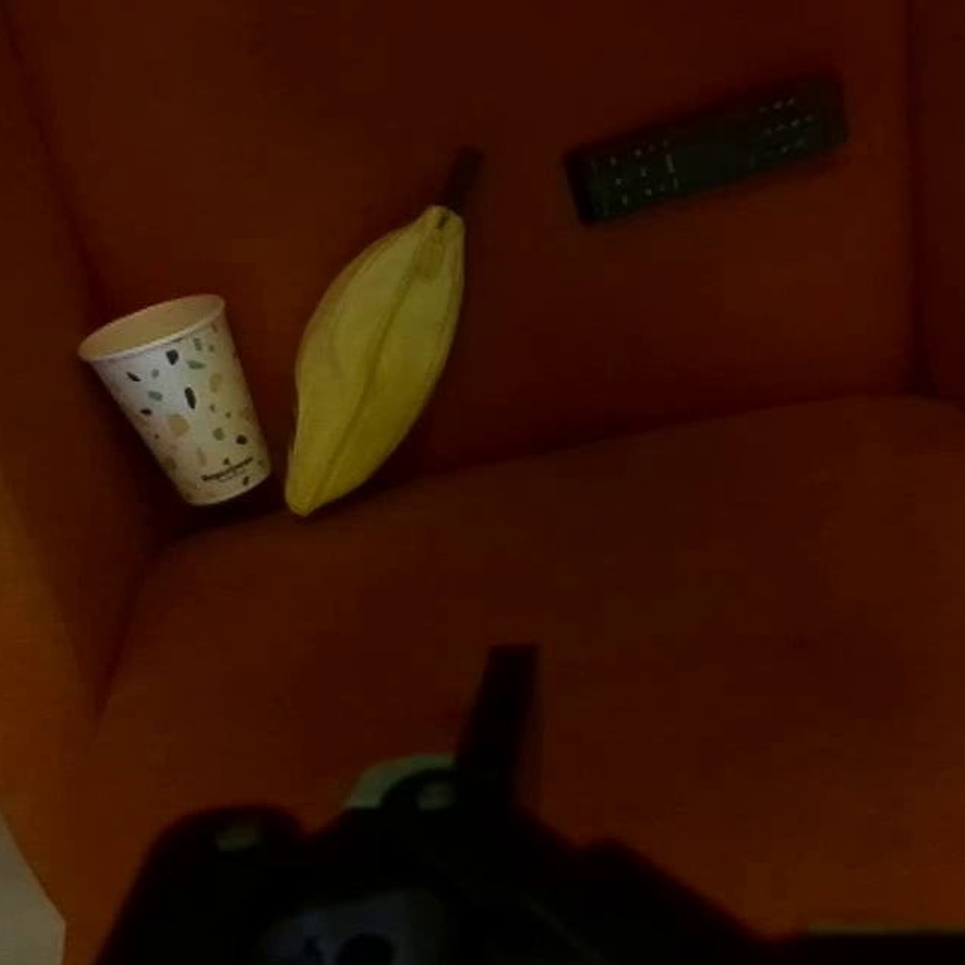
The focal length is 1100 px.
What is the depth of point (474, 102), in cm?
69.1
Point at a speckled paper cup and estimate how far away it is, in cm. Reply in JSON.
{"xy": [164, 360], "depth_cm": 64.4}
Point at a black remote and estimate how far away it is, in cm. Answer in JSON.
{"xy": [778, 128], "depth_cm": 71.4}
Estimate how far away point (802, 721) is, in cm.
51.1
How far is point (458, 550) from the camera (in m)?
0.675
